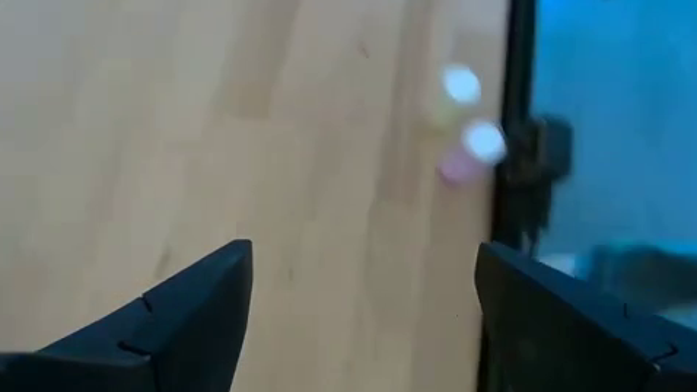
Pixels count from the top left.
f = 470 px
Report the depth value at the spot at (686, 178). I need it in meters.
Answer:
About 1.327 m from the camera.
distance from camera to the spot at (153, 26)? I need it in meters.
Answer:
Its depth is about 0.375 m.
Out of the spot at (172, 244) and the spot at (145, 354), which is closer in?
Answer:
The closer one is the spot at (145, 354).
